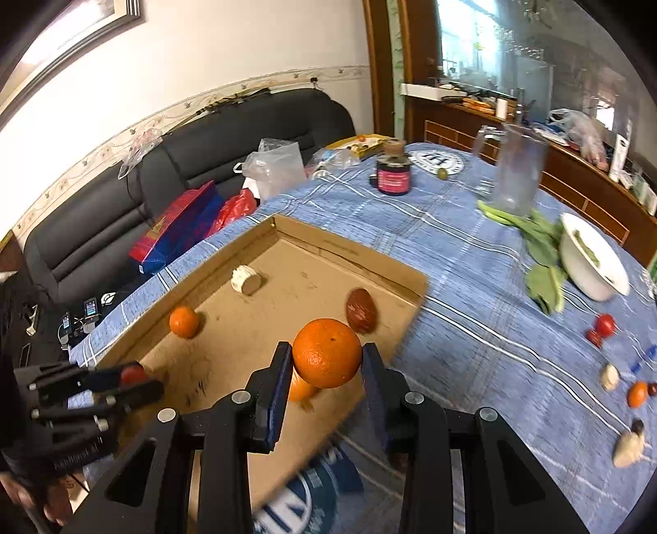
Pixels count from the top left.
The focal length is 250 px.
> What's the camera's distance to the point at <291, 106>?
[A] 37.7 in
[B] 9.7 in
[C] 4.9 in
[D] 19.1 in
[A] 37.7 in
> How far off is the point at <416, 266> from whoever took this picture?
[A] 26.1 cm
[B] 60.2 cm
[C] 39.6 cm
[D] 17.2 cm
[A] 26.1 cm
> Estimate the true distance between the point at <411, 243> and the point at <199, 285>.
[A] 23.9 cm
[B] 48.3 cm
[A] 23.9 cm
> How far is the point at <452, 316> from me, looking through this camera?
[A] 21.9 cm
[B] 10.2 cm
[A] 21.9 cm
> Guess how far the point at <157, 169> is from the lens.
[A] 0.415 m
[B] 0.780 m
[B] 0.780 m
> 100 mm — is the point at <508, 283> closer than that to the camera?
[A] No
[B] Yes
[A] No
